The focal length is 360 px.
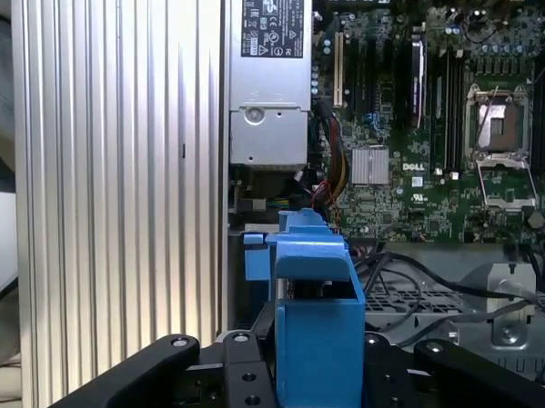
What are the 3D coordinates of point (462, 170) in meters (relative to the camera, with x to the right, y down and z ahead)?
(0.229, -0.041, 0.431)

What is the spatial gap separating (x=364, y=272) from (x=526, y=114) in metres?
0.274

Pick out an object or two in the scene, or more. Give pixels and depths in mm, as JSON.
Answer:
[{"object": "silver power-supply box", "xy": [269, 84], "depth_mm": 290}]

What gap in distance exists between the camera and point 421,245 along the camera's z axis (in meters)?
0.453

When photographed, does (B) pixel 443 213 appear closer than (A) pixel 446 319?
No

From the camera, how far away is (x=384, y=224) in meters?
0.440

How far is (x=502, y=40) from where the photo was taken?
42.8 cm

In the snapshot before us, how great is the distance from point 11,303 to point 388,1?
623 mm

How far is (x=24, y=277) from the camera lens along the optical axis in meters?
0.457

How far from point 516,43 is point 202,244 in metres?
0.455

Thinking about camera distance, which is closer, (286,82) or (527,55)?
(286,82)

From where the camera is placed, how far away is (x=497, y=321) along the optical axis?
36.1cm

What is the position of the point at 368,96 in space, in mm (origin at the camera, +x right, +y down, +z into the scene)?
(115, -129, 431)

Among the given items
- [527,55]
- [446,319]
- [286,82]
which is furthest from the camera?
[527,55]

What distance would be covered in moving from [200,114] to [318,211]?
194 mm

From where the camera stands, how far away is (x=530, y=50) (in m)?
0.427

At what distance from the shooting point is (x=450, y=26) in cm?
42.4

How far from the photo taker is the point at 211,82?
17.79 inches
